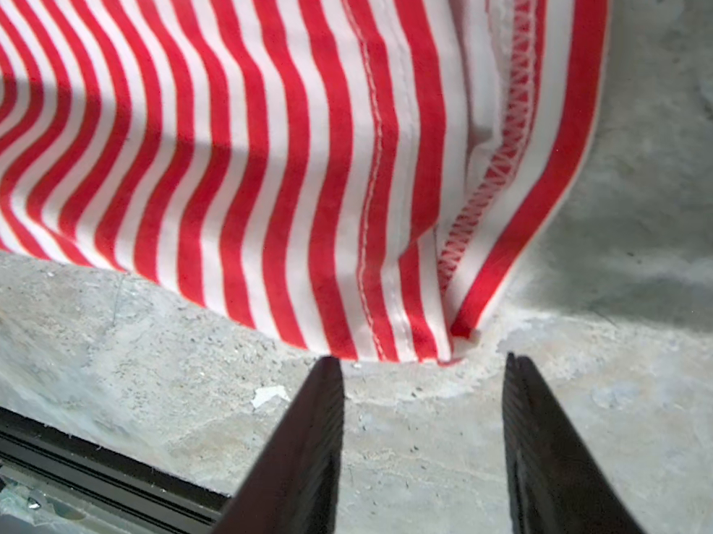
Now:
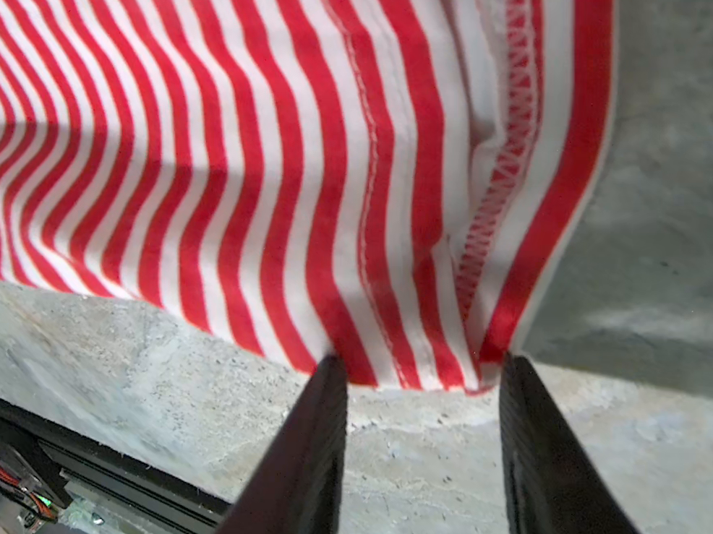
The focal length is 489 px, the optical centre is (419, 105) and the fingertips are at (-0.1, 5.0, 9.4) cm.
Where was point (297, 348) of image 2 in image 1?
[290, 324]
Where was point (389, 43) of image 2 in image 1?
[402, 53]
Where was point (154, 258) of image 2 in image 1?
[152, 232]
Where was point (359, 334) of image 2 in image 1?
[346, 312]
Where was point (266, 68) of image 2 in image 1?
[281, 63]
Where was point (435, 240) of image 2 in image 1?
[427, 227]
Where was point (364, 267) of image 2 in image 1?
[364, 248]
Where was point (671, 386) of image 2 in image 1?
[626, 359]
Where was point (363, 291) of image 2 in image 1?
[357, 271]
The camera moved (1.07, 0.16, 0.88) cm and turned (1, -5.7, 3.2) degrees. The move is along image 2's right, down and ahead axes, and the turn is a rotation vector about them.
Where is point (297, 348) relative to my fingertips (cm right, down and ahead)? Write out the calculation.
Same point in image 1: (290, 324)
Lens distortion: small
With the camera's turn undone = (290, 324) rotated by (-1, 5.7, -3.2) degrees = (352, 335)
Parallax in x = 352 - 297 = 55 px
Pixels from centre = 352 - 419 = -67 px
Depth = (focal length × move right - pixels from centre × move ahead) / parallax = (489 × 1.07 - (-67) × 0.88) / 55 = (523.23 - (-58.96)) / 55 = 582.19 / 55 = 10.6 cm
Right of the camera ≈ -2.7 cm
Down from the camera ≈ 5.0 cm
Offset = (right, down, depth) - fingertips = (-2.7, 5.0, 10.6) - (-0.1, 5.0, 9.4) = (-2.6, 0.0, 1.2) cm
If I closed now, would that point be between the fingertips? maybe
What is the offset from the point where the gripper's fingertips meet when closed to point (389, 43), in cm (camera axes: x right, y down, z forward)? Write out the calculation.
Same point in image 1: (402, 53)
Lens distortion: small
With the camera's turn undone = (402, 53) rotated by (-1, 5.7, -3.2) degrees = (448, 61)
Parallax in x = 448 - 389 = 59 px
Pixels from centre = 448 - 419 = 29 px
Depth = (focal length × move right - pixels from centre × move ahead) / parallax = (489 × 1.07 - 29 × 0.88) / 59 = (523.23 - 25.52) / 59 = 497.71 / 59 = 8.4 cm
Right of the camera = (x - centre x) × depth / focal length = (389 - 419) × 8.4 / 489 = -0.5 cm
Down from the camera = (y - centre y) × depth / focal length = (43 - 105) × 8.4 / 489 = -1.1 cm
Offset = (right, down, depth) - fingertips = (-0.5, -1.1, 8.4) - (-0.1, 5.0, 9.4) = (-0.4, -6.1, -1.0) cm
If I closed now, would that point be between the fingertips? no
